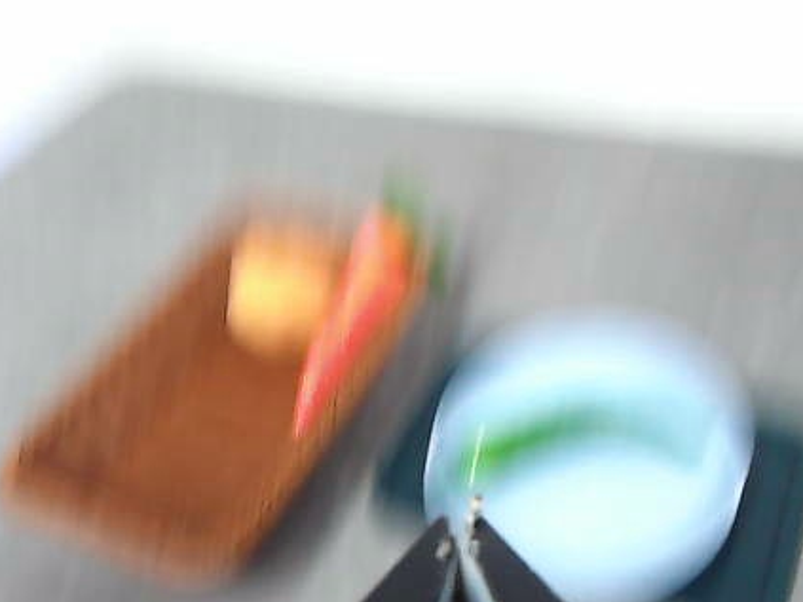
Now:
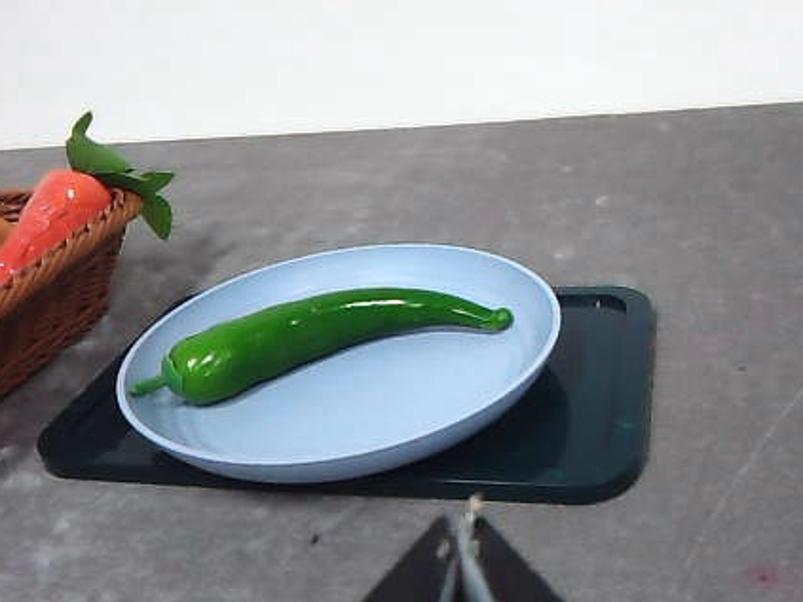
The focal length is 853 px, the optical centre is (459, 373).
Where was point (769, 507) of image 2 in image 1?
out of view
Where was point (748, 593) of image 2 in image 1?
out of view
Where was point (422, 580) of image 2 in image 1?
on the gripper
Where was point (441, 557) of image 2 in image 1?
on the gripper
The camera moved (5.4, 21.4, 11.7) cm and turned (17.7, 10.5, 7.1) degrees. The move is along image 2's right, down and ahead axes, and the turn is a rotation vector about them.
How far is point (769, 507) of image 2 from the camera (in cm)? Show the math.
Same point in image 1: out of view, so can't triangulate
Depth by eye ≈ 30.4 cm
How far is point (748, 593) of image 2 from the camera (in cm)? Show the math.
Same point in image 1: out of view, so can't triangulate
Depth by eye ≈ 27.3 cm
